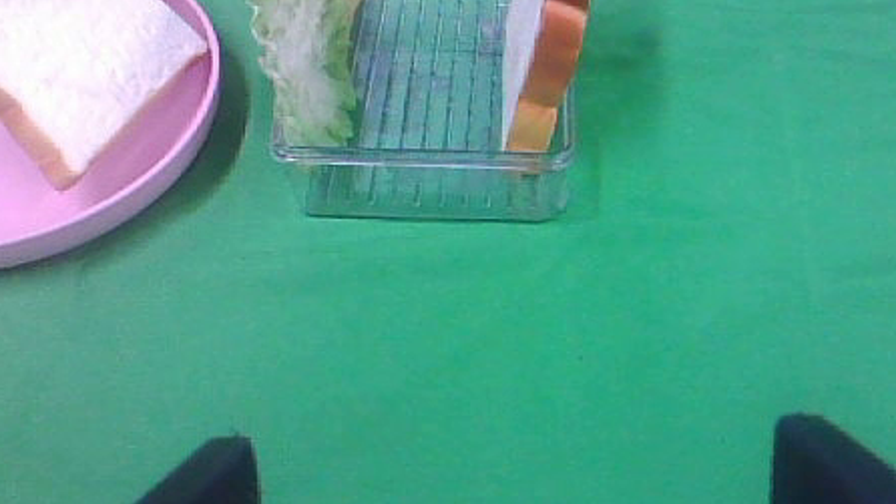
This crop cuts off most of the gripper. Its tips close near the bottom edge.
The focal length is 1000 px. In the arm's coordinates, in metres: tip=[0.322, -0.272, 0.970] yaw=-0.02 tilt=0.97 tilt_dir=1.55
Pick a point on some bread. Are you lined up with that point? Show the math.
Bread: at (49, 35)
Going straight down, the gripper lands: below the picture
Error right in the picture ≈ -0.194 m
Error up in the picture ≈ 0.287 m
Picture right, in the arm's axes = (cos(yaw), sin(yaw)) = (cos(-0.02), sin(-0.02)) = (1.000, -0.020)
Picture up, in the arm's axes = (-sin(yaw), cos(yaw)) = (0.020, 1.000)
Move = error right × picture right + error up × picture up = -0.194 × (1.000, -0.020) + 0.287 × (0.020, 1.000) = (-0.188, 0.291) m
New position = tip + move = (0.322, -0.272) + (-0.188, 0.291) = (0.134, 0.019) m
Length of the move = √((-0.188)² + 0.291²) = 0.346 m
Lined up (within 0.02 m)? 0.346 ≥ 0.02, so no
